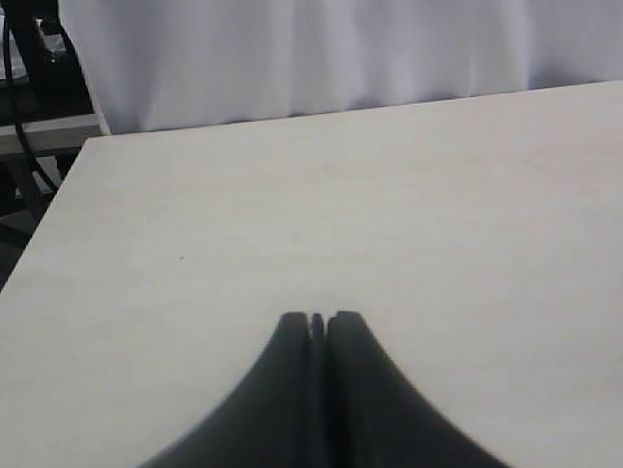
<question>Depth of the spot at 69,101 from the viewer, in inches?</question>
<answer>30.4 in</answer>
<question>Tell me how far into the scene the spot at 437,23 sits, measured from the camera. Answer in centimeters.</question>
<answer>62.6 cm</answer>
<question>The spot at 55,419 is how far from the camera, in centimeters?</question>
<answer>36.7 cm</answer>
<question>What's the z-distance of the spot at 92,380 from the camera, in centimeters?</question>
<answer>38.8 cm</answer>
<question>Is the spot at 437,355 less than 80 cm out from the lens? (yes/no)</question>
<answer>yes</answer>
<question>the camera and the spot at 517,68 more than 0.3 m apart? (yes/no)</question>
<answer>yes</answer>
